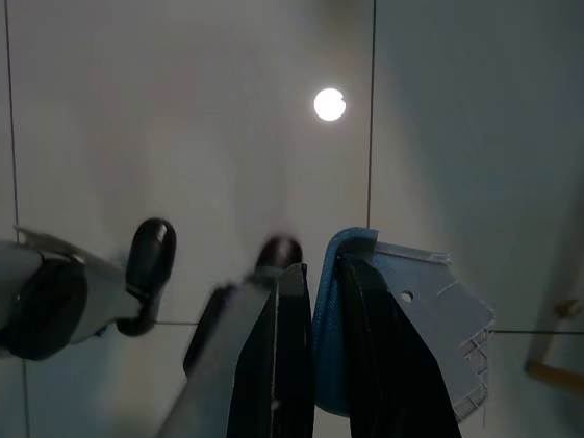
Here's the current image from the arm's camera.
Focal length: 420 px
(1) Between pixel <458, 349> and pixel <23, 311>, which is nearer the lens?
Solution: pixel <458, 349>
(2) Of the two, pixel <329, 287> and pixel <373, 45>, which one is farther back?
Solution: pixel <373, 45>
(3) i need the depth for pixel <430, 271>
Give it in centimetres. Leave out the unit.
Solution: 12.2
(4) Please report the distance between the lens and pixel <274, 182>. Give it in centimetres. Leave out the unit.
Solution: 67.6
